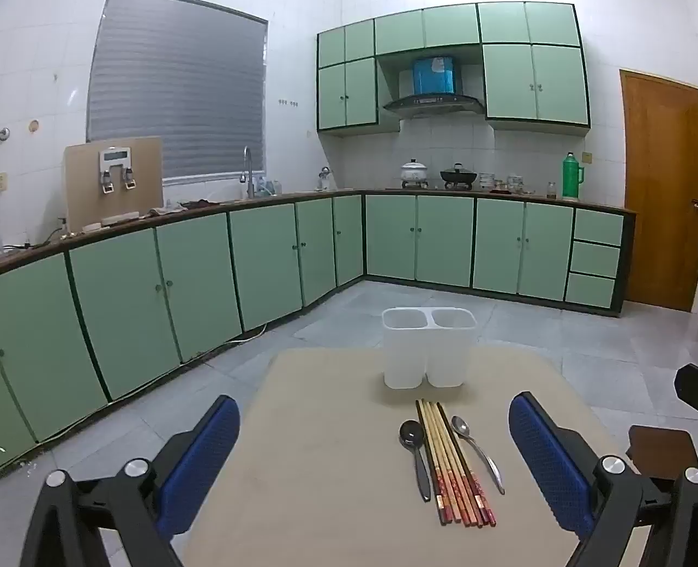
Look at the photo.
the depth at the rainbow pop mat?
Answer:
not in view
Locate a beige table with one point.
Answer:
[320, 529]
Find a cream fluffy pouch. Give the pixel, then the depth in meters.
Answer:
not found
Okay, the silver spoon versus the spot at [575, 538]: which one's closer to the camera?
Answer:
the spot at [575, 538]
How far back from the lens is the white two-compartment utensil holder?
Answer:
0.51 m
